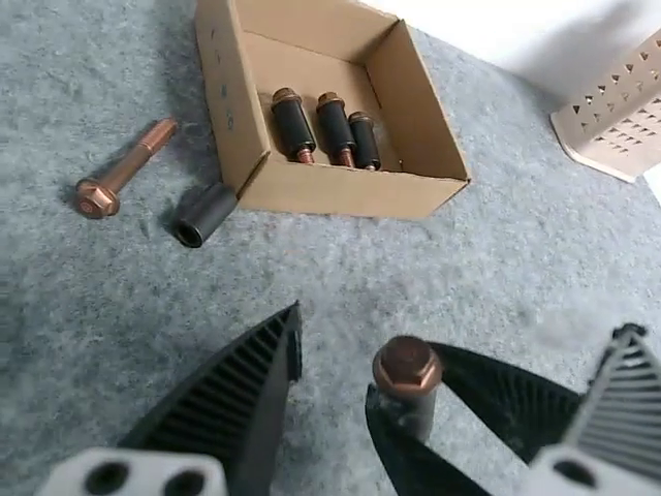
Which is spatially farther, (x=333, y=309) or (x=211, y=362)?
(x=333, y=309)

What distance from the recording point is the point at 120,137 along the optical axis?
24.4 centimetres

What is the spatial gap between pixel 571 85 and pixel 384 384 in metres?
0.61

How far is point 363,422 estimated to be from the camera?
0.23m

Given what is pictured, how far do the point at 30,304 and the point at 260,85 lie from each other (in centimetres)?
19.9

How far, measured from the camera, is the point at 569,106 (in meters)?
0.55

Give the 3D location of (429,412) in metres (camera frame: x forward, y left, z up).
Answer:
(0.145, -0.031, -0.051)

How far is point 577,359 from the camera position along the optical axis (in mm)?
353

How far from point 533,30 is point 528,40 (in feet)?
0.04

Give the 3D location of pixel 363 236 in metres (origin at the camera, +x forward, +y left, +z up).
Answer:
(0.302, -0.021, 0.008)

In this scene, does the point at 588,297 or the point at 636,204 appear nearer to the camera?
the point at 588,297

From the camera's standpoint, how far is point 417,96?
1.121 feet

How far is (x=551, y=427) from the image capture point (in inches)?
5.22

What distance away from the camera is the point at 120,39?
276 millimetres

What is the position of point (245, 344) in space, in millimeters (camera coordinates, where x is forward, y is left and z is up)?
(112, 20, -23)

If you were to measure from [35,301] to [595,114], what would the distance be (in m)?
0.56

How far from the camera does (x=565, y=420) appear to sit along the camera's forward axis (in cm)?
13.2

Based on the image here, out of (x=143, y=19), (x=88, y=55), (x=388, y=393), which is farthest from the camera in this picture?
(x=143, y=19)

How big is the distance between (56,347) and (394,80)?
0.29m

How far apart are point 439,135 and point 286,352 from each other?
24.5cm

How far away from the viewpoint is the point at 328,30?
1.156 feet

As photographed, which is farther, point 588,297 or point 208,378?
point 588,297

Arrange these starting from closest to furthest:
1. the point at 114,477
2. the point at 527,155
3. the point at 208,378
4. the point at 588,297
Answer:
the point at 114,477 → the point at 208,378 → the point at 588,297 → the point at 527,155
